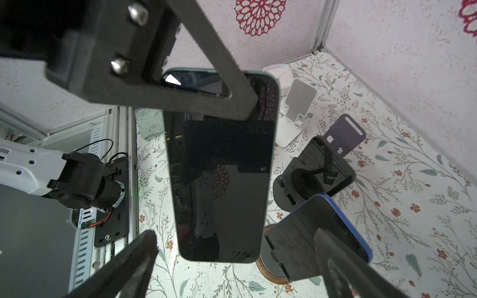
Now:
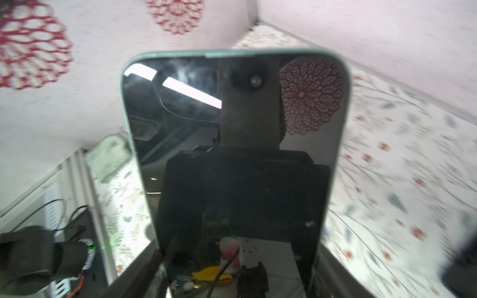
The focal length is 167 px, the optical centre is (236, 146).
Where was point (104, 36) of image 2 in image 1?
hidden
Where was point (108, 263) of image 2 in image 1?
[133, 210]
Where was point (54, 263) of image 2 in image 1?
[97, 192]
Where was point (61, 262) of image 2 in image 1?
[101, 194]
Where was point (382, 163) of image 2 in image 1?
[409, 222]
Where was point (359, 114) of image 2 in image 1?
[399, 169]
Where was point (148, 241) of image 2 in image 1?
[171, 206]
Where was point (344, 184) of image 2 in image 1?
[366, 226]
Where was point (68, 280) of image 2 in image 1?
[95, 209]
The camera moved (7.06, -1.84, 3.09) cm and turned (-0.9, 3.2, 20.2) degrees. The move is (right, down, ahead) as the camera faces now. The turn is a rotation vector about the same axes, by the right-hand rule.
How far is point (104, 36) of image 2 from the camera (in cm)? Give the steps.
Same point in image 1: hidden, so can't triangulate
Depth ≈ 41.4 cm
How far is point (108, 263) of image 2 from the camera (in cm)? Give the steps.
Same point in image 1: (133, 210)
Lens distortion: small, but non-square pixels can throw off triangulation
Depth ≈ 35.7 cm
